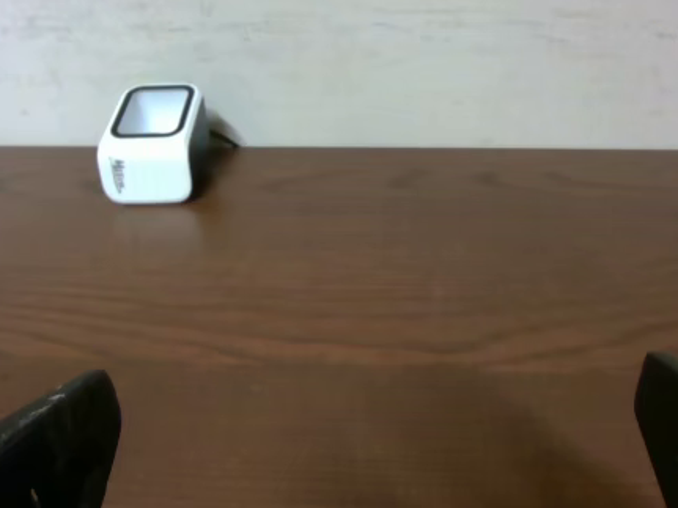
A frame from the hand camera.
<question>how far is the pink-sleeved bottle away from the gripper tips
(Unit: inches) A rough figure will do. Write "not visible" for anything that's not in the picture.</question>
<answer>not visible</answer>
<question>how far away is the barcode scanner from the camera in this shot
(Unit: inches) A rough figure will do. Write "not visible" for anything that's not in the picture.</question>
<answer>19 in</answer>
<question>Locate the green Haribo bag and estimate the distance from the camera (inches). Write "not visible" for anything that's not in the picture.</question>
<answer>not visible</answer>
